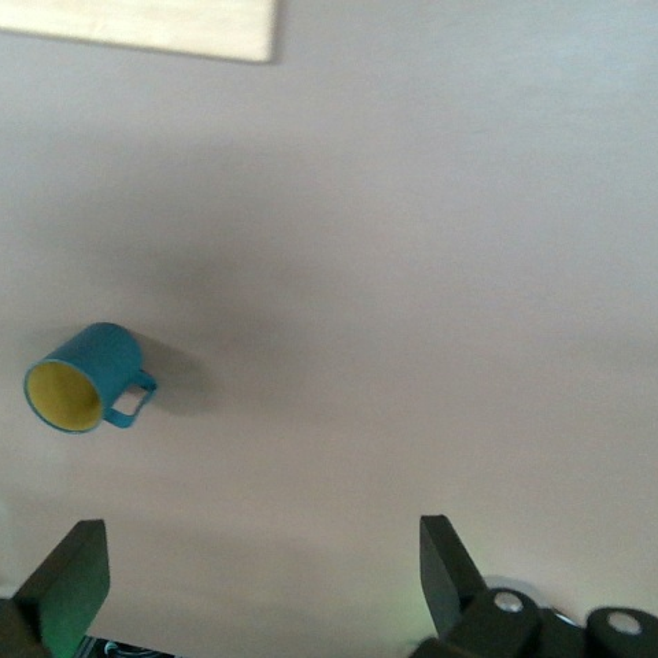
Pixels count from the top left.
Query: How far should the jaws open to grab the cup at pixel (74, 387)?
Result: Probably around 11.4 cm.
